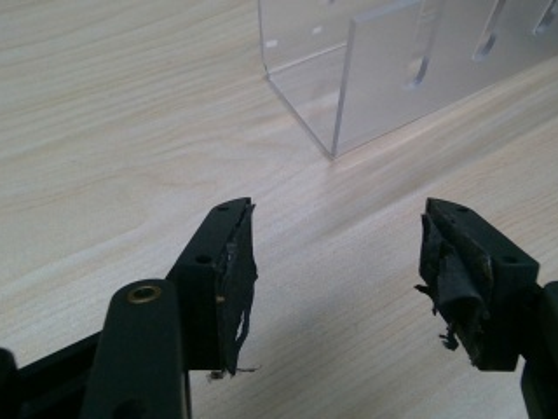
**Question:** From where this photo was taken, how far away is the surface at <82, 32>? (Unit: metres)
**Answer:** 0.244 metres

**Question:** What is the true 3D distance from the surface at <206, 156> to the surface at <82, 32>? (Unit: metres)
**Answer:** 0.133 metres

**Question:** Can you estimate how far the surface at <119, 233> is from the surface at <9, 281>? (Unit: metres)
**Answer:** 0.045 metres

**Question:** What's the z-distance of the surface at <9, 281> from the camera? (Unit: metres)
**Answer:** 0.161 metres

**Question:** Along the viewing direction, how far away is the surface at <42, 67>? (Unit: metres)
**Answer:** 0.229 metres

